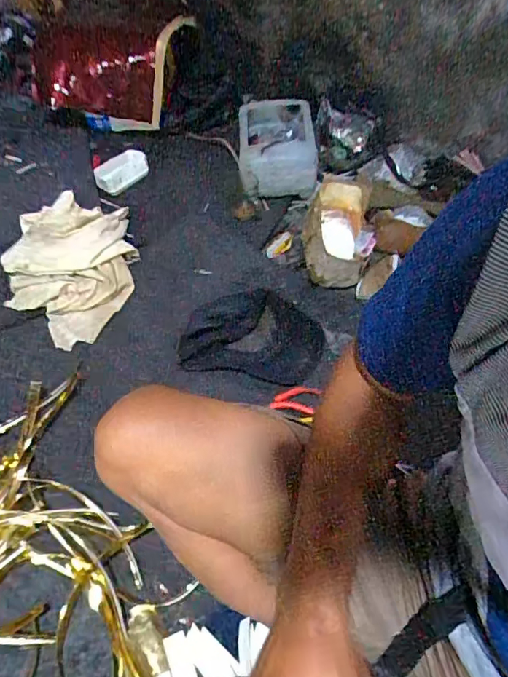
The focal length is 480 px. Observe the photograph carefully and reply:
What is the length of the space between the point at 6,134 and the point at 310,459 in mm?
1126

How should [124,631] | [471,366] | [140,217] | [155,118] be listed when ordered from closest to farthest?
1. [471,366]
2. [124,631]
3. [140,217]
4. [155,118]

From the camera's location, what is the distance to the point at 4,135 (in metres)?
1.153

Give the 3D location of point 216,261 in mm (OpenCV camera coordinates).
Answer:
(-86, -175, 1089)

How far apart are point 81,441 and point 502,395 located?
26.54 inches

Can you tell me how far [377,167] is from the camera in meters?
1.117

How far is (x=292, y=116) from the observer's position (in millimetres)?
1126

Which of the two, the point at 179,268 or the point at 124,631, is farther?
the point at 179,268

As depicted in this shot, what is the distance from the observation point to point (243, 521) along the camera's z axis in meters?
0.430

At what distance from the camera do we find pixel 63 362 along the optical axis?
86.9 centimetres

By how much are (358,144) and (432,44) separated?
242 mm

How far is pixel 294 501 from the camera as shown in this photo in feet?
1.446

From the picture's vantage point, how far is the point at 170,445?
1.410ft

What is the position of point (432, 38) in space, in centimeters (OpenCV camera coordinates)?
(37.8, -63.5, 101.7)

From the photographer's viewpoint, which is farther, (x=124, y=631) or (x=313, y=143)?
(x=313, y=143)

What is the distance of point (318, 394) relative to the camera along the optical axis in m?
0.850

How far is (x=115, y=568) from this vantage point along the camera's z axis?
65.5 centimetres

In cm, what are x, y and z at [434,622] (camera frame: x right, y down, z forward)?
(15.2, 23.9, 40.3)

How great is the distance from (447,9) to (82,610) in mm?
1245

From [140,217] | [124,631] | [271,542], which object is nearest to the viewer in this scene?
[271,542]

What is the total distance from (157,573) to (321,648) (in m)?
0.443

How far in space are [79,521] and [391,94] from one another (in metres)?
1.064
